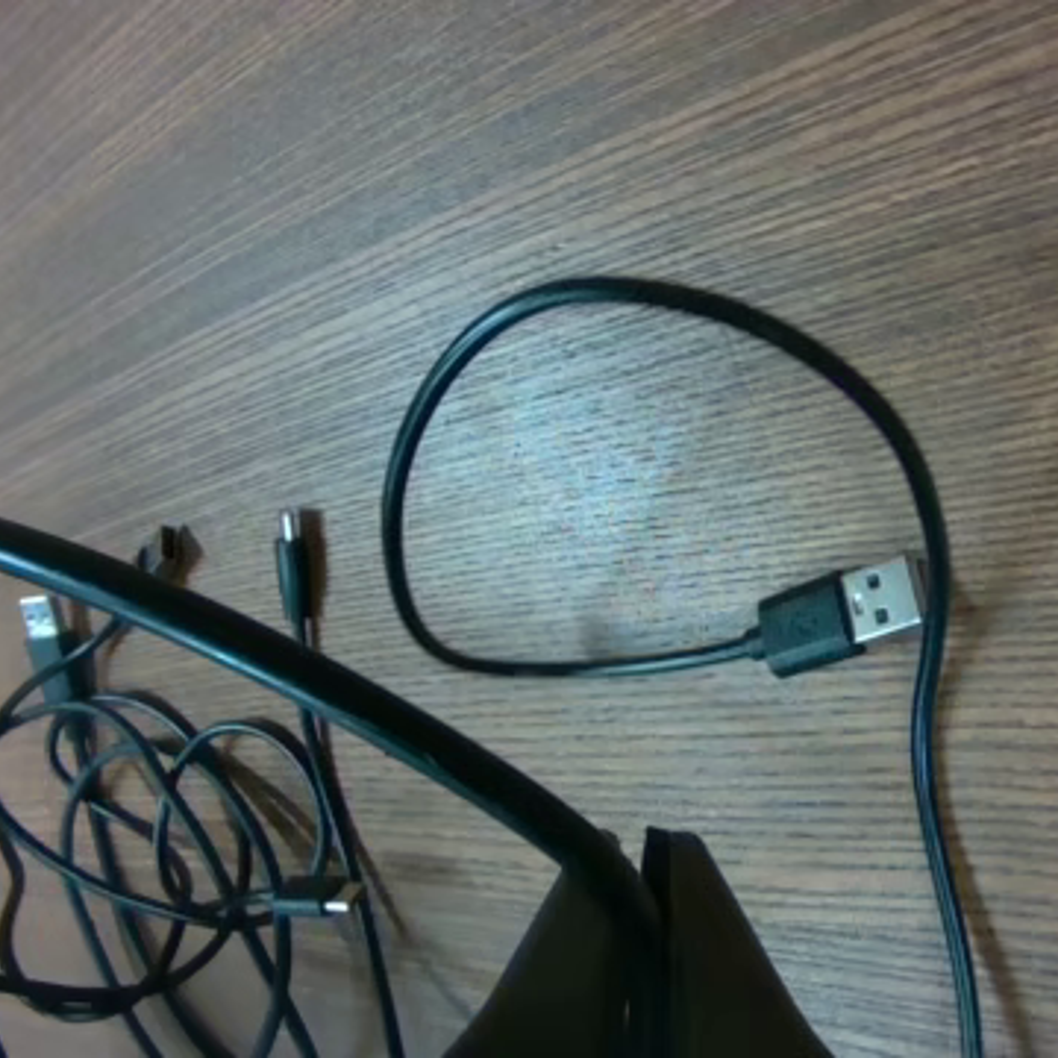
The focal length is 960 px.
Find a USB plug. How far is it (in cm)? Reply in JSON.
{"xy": [847, 606], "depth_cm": 16.3}
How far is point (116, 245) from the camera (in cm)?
27.9
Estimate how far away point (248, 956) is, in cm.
27.6
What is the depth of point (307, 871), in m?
0.254
